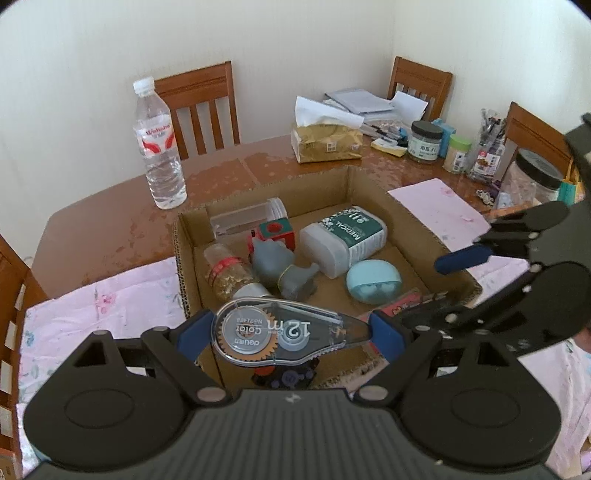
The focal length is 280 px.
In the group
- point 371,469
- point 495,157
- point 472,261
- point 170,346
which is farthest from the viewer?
point 495,157

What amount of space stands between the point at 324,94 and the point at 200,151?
692 mm

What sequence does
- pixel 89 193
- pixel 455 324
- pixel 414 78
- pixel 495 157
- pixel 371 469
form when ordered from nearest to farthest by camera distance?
pixel 371 469, pixel 455 324, pixel 495 157, pixel 89 193, pixel 414 78

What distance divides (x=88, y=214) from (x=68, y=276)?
0.167m

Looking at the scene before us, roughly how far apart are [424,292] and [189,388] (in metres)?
0.283

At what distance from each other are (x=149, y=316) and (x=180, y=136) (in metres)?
0.960

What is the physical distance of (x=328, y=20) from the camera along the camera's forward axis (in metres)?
0.968

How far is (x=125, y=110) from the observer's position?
0.874 meters

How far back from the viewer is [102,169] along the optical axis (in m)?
0.976

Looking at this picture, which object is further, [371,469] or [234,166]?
[234,166]

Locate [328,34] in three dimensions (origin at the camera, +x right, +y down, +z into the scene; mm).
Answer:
(171, -1030, 1019)

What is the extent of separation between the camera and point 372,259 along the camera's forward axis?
12.30 inches

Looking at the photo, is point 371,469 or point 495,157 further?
point 495,157

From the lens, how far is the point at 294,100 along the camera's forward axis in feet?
3.955

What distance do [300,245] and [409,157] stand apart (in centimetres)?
38.8

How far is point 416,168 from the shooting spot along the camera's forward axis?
50.5 centimetres

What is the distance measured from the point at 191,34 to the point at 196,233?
3.273ft

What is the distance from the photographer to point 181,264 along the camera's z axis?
0.819 ft

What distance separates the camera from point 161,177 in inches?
15.34

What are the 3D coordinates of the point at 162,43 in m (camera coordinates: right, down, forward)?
(-0.512, -0.809, 0.768)

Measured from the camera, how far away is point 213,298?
28.7 cm

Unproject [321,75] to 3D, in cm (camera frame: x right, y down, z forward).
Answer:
(14.4, -85.7, 116.6)

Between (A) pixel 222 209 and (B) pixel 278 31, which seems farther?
(B) pixel 278 31
